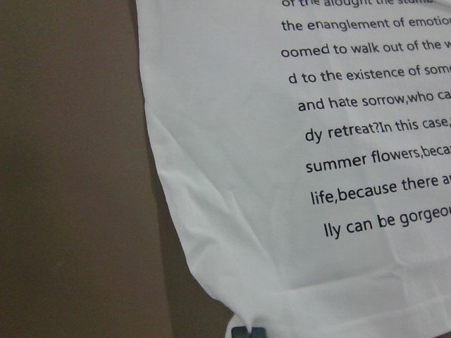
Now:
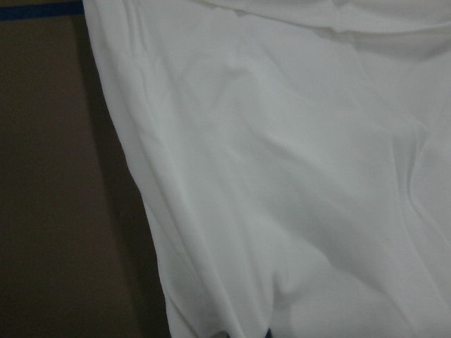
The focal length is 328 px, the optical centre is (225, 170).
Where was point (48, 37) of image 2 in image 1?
out of view
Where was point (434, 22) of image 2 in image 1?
out of view
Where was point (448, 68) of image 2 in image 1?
out of view
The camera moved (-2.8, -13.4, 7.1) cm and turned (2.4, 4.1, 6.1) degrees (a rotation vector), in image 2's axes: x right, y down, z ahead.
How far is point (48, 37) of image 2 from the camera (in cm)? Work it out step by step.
Same point in image 1: out of view, so can't triangulate
Estimated depth ≈ 19.9 cm
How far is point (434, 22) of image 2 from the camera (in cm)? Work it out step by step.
Same point in image 1: out of view, so can't triangulate
Estimated depth ≈ 26.1 cm
